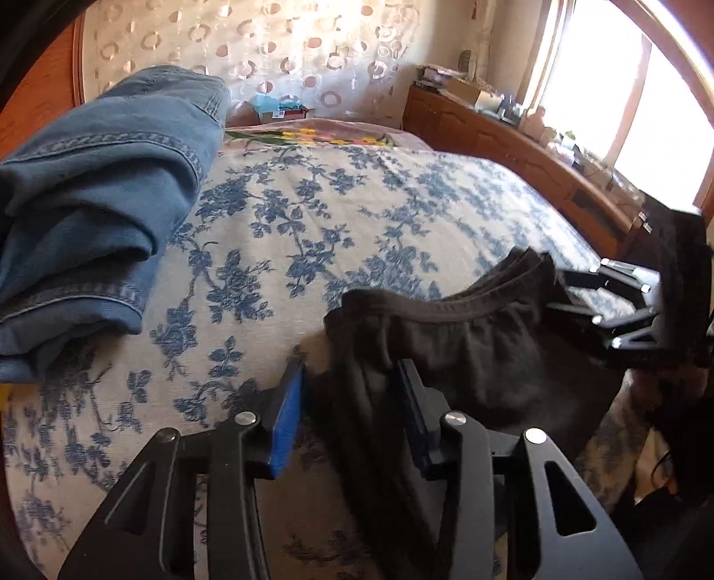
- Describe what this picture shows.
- Black gripper jaws are around a dark garment lying on a blue-and-white floral cloth, with folded denim to the left and a room with wooden furniture behind.
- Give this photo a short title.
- Grippers handling laundry on floral fabric
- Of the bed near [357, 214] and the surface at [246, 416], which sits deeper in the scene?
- The bed near [357, 214].
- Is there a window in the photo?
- Yes, there is a bright window on the right side.
